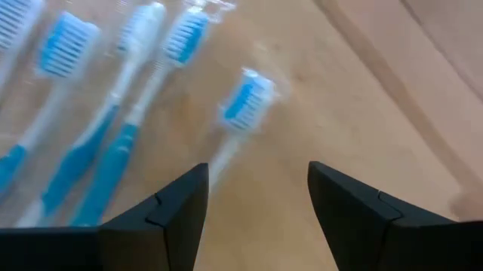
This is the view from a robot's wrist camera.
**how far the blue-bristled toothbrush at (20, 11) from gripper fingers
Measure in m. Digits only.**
0.135

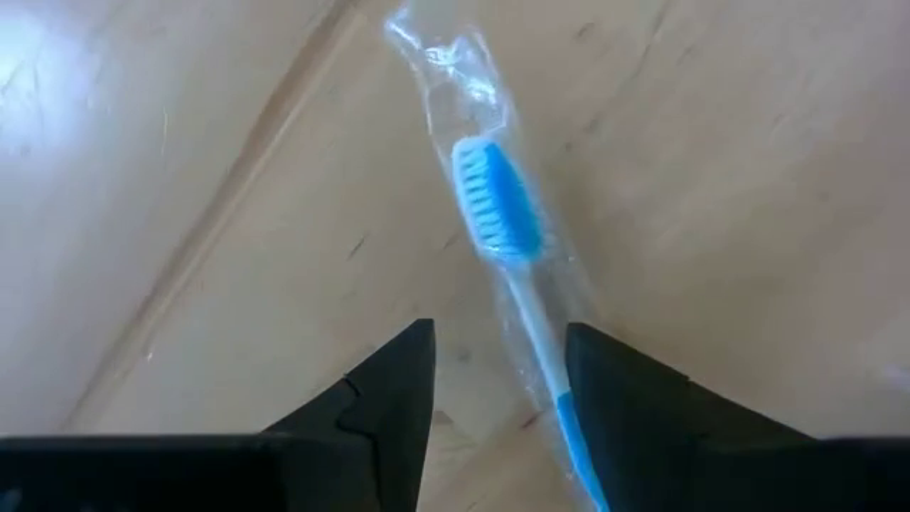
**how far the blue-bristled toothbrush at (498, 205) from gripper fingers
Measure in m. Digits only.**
0.033

